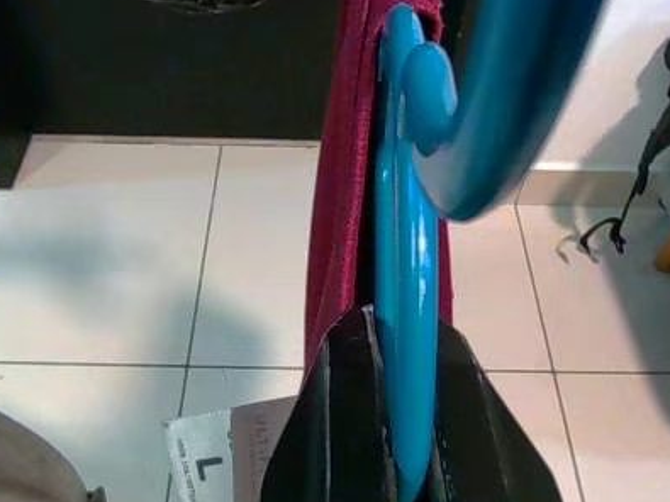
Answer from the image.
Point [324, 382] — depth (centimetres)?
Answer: Point [324, 382] sits about 7.9 centimetres away.
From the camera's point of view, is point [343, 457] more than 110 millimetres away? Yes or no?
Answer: No.
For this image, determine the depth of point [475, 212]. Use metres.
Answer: 0.068 metres, roughly.
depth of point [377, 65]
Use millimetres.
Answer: About 110 millimetres from the camera.
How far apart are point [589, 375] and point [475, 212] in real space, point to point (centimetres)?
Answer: They're about 107.2 centimetres apart.
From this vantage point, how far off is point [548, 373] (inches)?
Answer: Roughly 41.6 inches.
